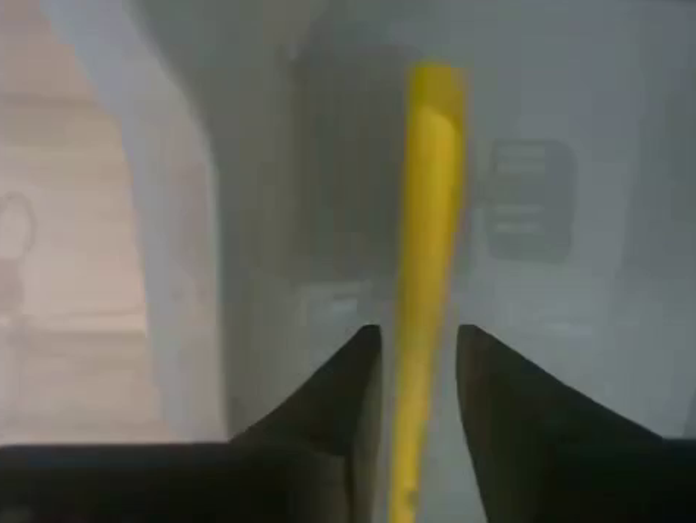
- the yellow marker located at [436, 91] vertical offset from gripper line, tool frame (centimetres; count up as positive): +5.4
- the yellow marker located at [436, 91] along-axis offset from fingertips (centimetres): 2.5
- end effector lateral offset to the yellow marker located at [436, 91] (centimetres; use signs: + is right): +0.4
